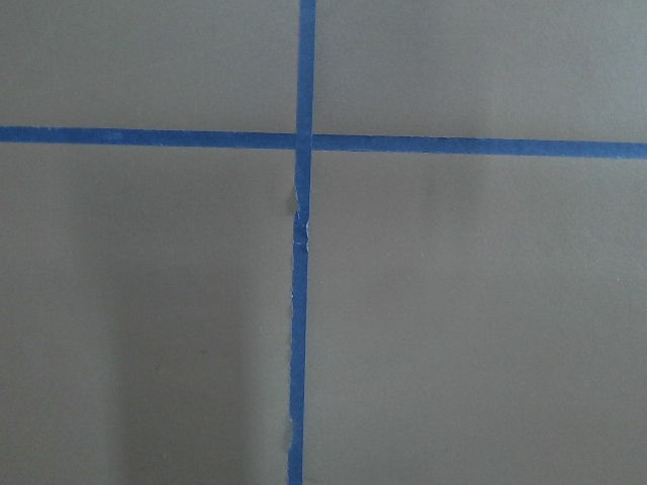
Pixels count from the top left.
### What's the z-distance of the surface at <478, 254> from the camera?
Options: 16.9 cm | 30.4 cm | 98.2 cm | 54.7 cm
30.4 cm

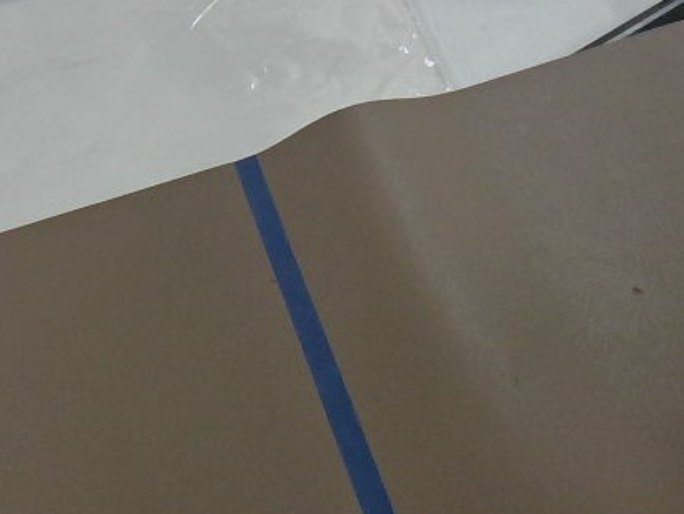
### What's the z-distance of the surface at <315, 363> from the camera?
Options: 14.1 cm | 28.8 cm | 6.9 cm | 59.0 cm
28.8 cm

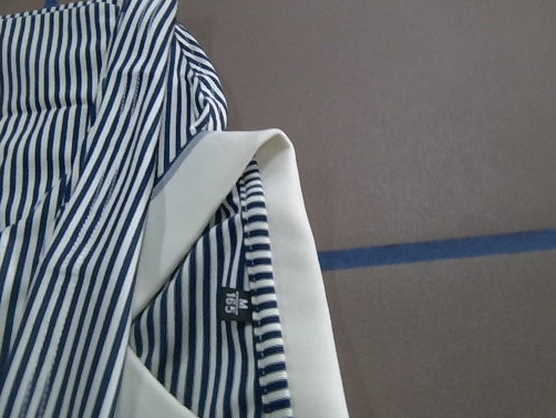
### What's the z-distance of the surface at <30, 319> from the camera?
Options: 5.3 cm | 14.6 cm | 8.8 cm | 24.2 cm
24.2 cm

